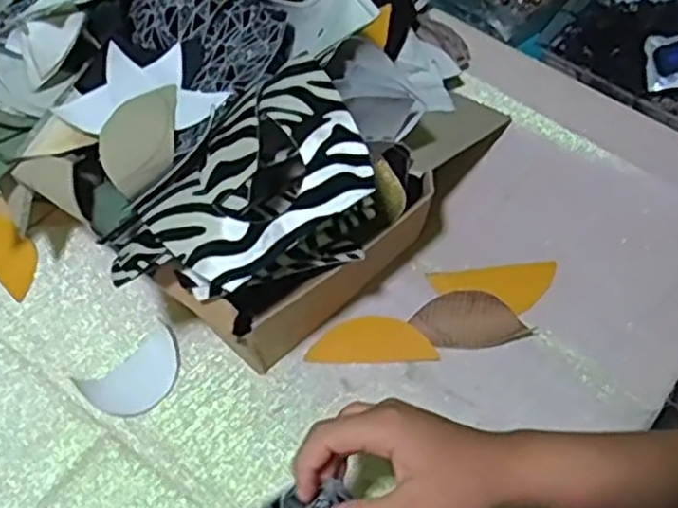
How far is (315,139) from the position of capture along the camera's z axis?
46.0cm

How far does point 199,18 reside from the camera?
566 millimetres

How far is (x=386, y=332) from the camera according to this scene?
614 mm

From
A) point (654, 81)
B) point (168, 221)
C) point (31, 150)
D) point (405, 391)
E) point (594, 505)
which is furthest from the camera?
point (654, 81)

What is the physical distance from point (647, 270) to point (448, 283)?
0.172m

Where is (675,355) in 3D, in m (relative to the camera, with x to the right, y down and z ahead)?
(0.270, 0.082, 0.612)

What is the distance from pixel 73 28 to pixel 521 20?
1.766 feet

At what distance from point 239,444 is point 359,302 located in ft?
0.496

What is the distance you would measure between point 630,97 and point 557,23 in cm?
12.3

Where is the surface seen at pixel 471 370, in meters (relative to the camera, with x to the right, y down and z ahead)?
(0.105, 0.092, 0.599)

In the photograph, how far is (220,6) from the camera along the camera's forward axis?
0.569m

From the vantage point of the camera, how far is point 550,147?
2.224 ft

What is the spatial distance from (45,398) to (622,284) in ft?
1.590

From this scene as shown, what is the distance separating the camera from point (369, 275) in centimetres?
62.2

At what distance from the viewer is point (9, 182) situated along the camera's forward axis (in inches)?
21.85

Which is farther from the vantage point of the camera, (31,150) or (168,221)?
(31,150)

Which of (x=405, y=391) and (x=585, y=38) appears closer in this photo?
(x=405, y=391)

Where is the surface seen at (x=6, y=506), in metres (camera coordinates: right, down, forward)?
(-0.250, 0.190, 0.553)

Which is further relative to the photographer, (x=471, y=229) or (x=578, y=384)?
(x=471, y=229)

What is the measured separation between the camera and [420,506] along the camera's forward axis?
38.8cm

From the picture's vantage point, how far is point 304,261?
1.656 ft

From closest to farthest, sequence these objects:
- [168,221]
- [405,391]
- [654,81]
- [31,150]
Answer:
[168,221], [31,150], [405,391], [654,81]

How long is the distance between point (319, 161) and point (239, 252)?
0.241ft
